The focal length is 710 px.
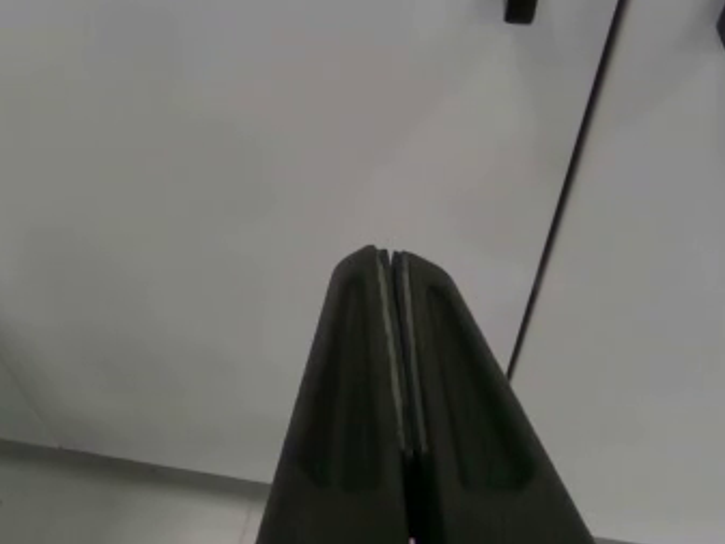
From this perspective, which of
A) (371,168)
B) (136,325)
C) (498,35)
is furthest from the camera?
(136,325)

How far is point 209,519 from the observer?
70.7 centimetres

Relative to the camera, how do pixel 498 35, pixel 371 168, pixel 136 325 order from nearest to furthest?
pixel 498 35, pixel 371 168, pixel 136 325

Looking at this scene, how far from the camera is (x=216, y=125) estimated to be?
340 mm

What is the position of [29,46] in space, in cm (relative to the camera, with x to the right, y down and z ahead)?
(-15.6, -10.5, 32.2)

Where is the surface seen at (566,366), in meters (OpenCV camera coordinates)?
(0.124, 0.058, 0.430)

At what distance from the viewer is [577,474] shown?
1.745 ft

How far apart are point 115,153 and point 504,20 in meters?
0.209

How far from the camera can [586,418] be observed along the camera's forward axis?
0.470 metres

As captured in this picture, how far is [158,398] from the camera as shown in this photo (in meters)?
0.564

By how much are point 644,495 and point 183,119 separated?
440 millimetres

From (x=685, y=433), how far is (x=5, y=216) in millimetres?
456

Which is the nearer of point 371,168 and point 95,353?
point 371,168

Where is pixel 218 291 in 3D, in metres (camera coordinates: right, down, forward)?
(-0.092, 0.013, 0.441)

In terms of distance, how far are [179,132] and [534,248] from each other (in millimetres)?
188

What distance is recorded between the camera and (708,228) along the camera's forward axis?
0.330 meters

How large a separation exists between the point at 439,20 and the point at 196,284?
0.771 ft

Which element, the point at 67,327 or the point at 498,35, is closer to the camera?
the point at 498,35

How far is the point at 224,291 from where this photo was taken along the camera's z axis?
17.30 inches

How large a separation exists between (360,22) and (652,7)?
0.109 m

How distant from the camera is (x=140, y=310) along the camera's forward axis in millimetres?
473

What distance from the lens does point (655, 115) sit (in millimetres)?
291
